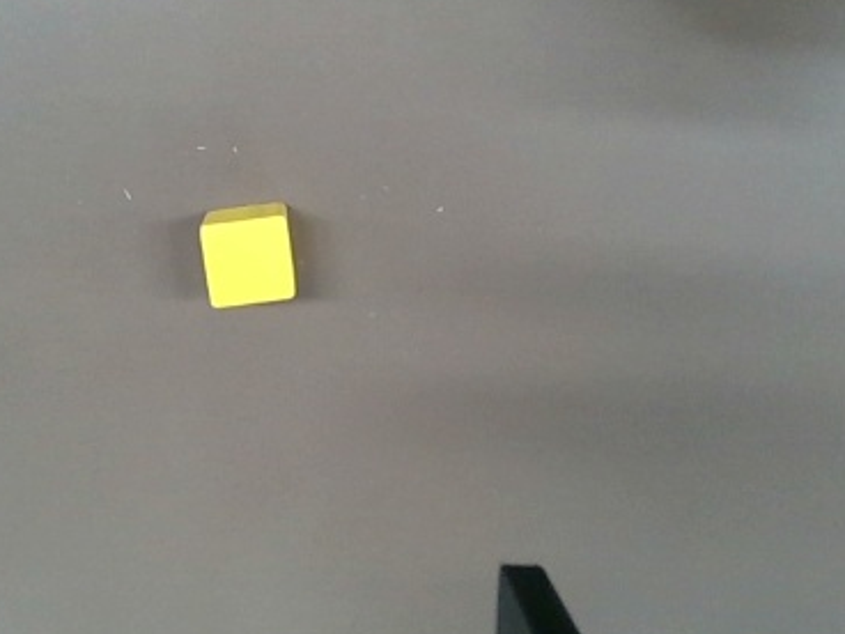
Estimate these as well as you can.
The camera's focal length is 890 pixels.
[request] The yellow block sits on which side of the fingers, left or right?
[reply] Left.
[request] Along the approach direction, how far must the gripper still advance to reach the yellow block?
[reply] 35 cm.
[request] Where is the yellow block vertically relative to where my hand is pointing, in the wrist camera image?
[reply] Up by 3 cm.
